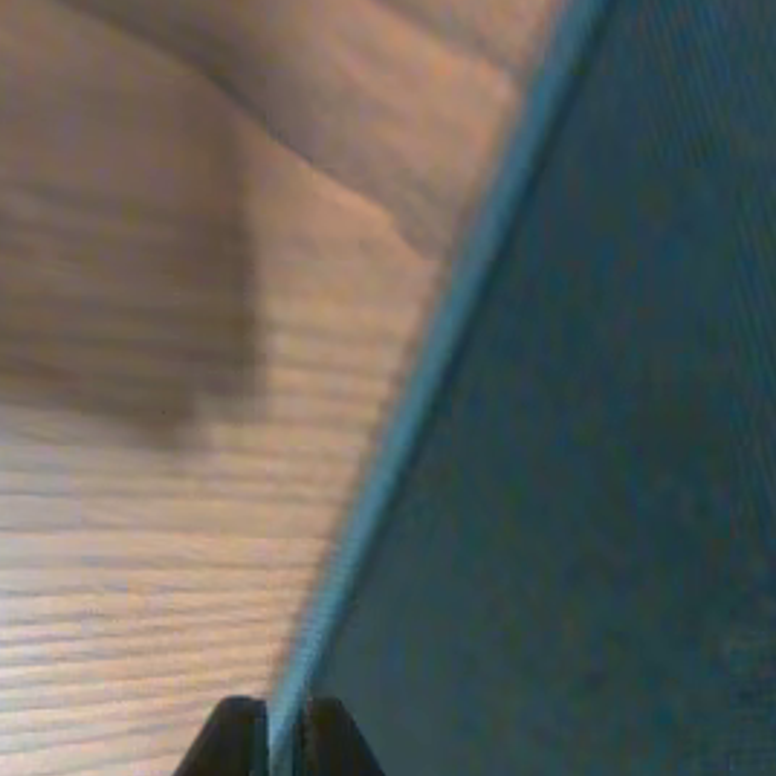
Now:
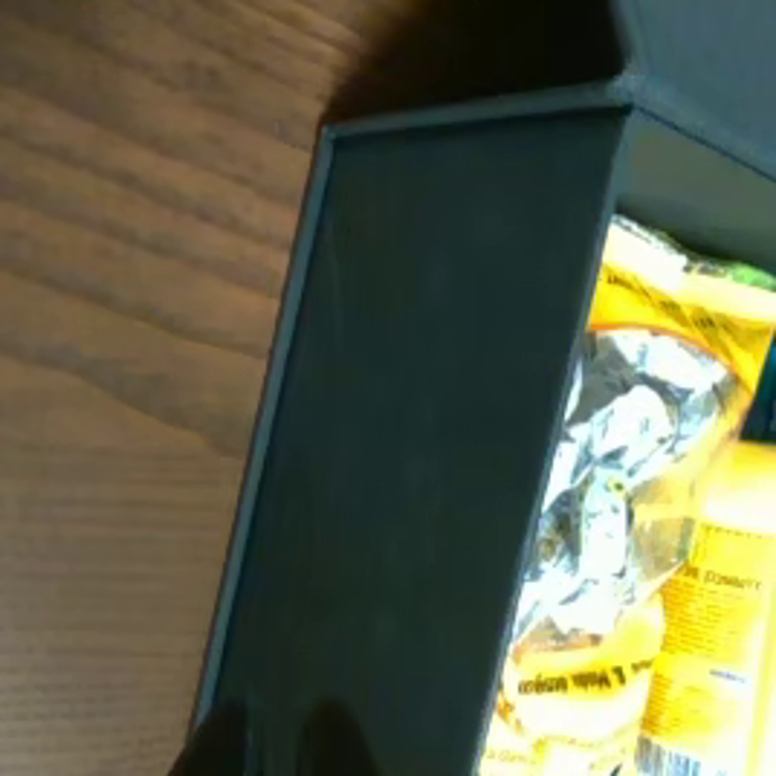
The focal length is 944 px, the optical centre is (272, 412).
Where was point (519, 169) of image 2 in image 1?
out of view
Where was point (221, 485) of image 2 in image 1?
[401, 303]
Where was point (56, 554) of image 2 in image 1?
[109, 406]
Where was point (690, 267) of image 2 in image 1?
out of view
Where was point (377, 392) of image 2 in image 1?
out of view
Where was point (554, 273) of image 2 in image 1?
out of view
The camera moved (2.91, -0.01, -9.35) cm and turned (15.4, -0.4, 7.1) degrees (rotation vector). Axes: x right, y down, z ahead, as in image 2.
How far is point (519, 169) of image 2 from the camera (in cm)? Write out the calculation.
Match in image 1: out of view, so can't triangulate
Depth ≈ 16.8 cm
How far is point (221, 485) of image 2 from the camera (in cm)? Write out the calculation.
Match in image 1: (401, 303)
Lens distortion: small
With the camera's turn undone = (401, 303) rotated by (-15.4, 0.4, -7.1) degrees = (409, 542)
Parallax in x = 409 - 221 = 188 px
Pixels from centre = 409 - 272 = 137 px
Depth = (focal length × move right - pixels from centre × move ahead) / parallax = (944 × 2.91 - 137 × (-9.35)) / 188 = (2747.04 - (-1280.95)) / 188 = 4027.99 / 188 = 21.4 cm
